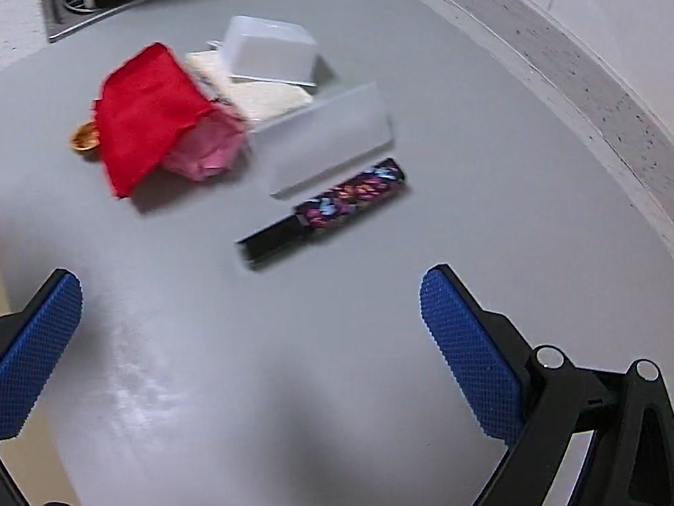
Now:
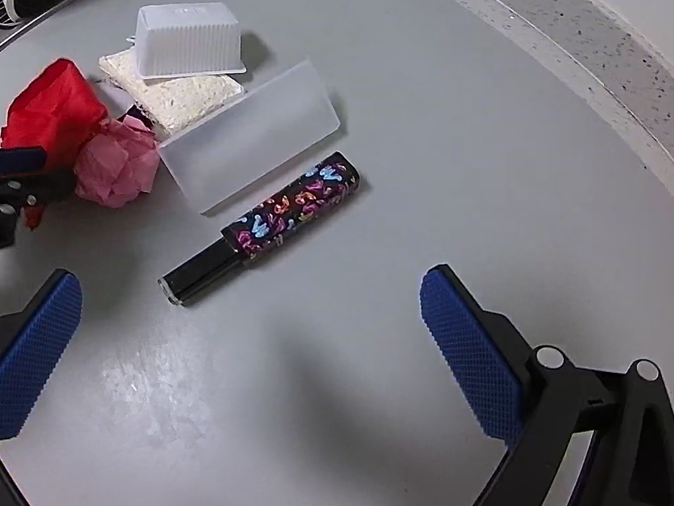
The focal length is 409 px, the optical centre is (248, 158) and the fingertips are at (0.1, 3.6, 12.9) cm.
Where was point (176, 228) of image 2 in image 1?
[249, 204]
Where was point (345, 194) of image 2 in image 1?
[394, 192]
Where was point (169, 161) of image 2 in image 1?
[255, 146]
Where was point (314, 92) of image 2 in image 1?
[374, 110]
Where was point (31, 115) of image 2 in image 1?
[124, 92]
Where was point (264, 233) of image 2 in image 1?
[331, 212]
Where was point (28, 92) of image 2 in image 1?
[123, 71]
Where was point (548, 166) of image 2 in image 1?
[554, 195]
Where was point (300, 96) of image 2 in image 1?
[363, 111]
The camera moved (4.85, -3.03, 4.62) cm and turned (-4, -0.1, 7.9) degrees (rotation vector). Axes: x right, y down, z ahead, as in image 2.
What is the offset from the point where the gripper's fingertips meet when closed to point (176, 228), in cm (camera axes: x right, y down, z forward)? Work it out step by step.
Match in image 1: (249, 204)
Lens distortion: small
With the camera's turn undone = (249, 204) rotated by (4, 0.1, -7.9) degrees = (254, 175)
Shift in x = 254 − 176 = 78 px
Pixels from centre = 254 − 248 = 6 px
Depth = (focal length × move right − pixels from centre × move ahead) ÷ shift = (409 × 4.85 − 6 × 4.62) ÷ 78 = (1983.65 − 27.72) ÷ 78 = 1955.93 ÷ 78 = 25.1 cm
Right of the camera ≈ -4.5 cm
Down from the camera ≈ 4.4 cm
Offset = (right, down, depth) − fingertips = (-4.5, 4.4, 25.1) − (0.1, 3.6, 12.9) = (-4.6, 0.8, 12.2) cm
Between the fingers? no
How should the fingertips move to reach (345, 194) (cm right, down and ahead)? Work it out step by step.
Match in image 1: (394, 192)
Lens distortion: too large to triangulate
Depth ≈ 23.1 cm
Right of the camera = (x − centre x) × depth ÷ focal length = (345 − 248) × 23.1 ÷ 409 = 5.5 cm
Down from the camera = (y − centre y) × depth ÷ focal length = (194 − 158) × 23.1 ÷ 409 = 2.0 cm
Offset = (right, down, depth) − fingertips = (5.5, 2.0, 23.1) − (0.1, 3.6, 12.9) = (5.4, -1.6, 10.2) cm
Between the fingers? no
